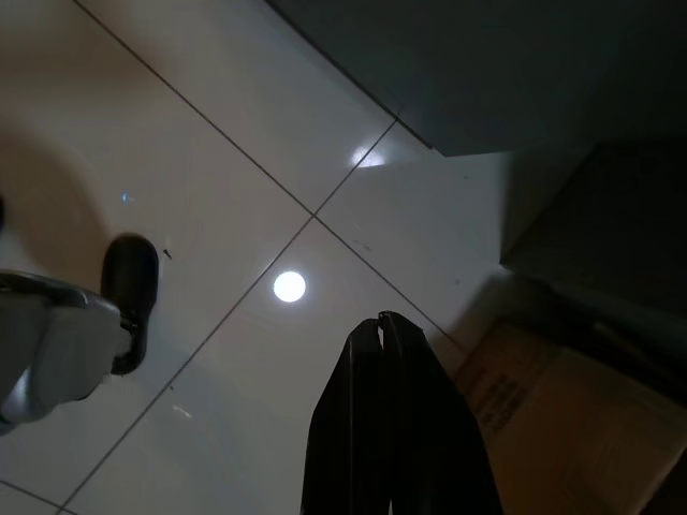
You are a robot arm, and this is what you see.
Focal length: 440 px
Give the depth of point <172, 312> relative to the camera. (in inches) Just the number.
25.1

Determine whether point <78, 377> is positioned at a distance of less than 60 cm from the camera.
yes

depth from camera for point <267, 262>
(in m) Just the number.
0.660

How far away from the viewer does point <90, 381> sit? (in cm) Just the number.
35.9

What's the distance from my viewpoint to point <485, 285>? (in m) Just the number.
0.759

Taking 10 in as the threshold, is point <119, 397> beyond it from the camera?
yes

